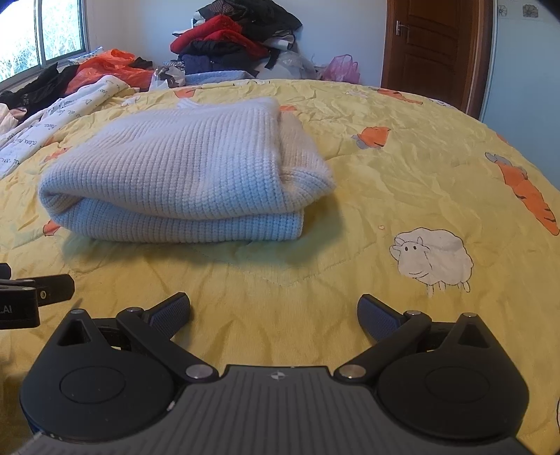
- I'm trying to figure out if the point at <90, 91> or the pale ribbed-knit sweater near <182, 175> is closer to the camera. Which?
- Pretty sure it's the pale ribbed-knit sweater near <182, 175>.
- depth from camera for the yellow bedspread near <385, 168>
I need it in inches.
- That's 10.8 in.
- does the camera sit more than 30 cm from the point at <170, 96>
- Yes.
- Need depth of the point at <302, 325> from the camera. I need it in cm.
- I'd estimate 14.1 cm.
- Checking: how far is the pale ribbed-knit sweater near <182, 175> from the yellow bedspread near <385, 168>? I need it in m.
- Estimated: 0.220 m.
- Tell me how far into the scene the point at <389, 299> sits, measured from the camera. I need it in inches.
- 6.1 in, roughly.
